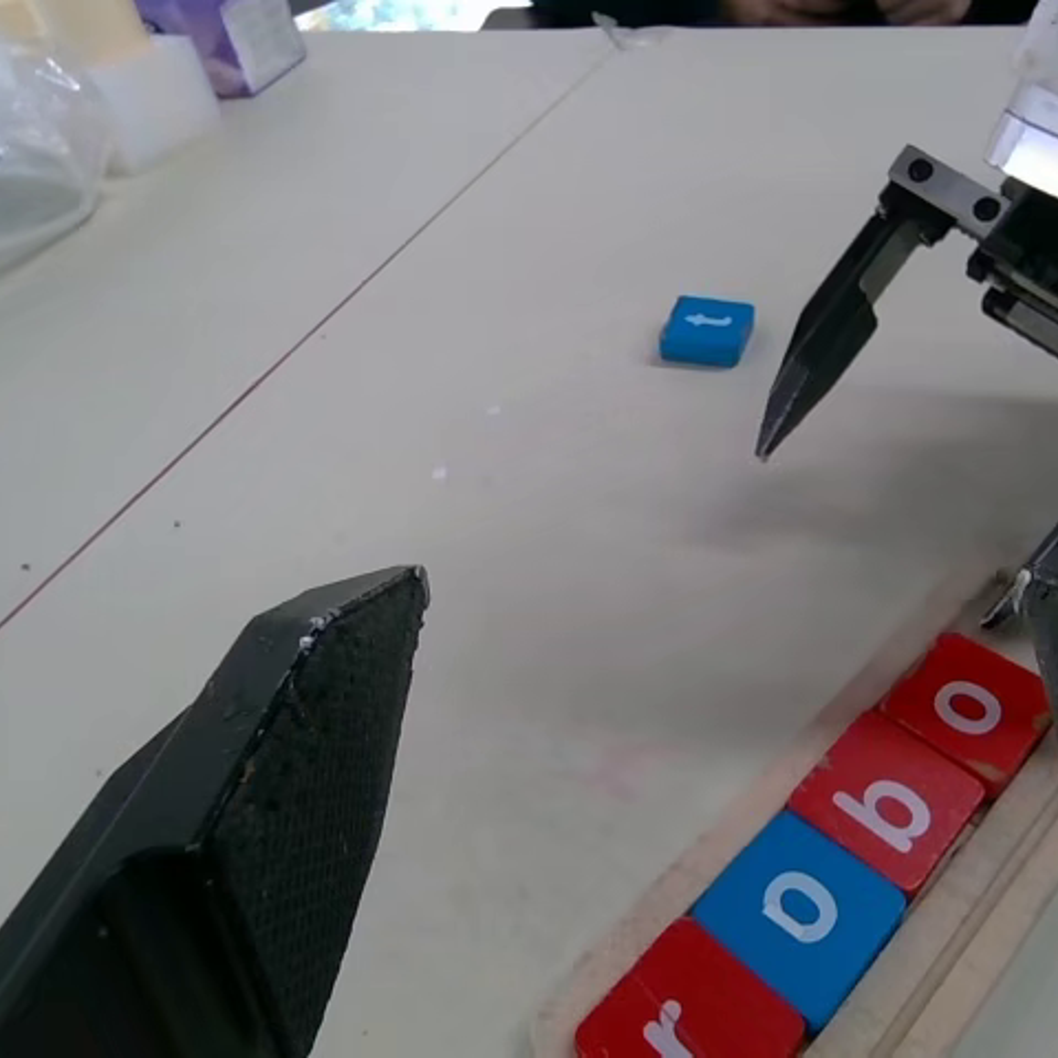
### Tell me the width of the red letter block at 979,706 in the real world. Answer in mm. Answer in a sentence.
To grasp the red letter block at 979,706, the gripper must open about 31mm.

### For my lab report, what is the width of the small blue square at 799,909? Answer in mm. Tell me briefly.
Measured across, the small blue square at 799,909 comes to 32mm.

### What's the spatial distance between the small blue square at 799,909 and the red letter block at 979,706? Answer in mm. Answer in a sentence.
The segment joining the small blue square at 799,909 and the red letter block at 979,706 has a length of 67mm.

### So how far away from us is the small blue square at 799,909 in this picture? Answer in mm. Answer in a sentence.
The small blue square at 799,909 has a depth from the camera of 171mm.

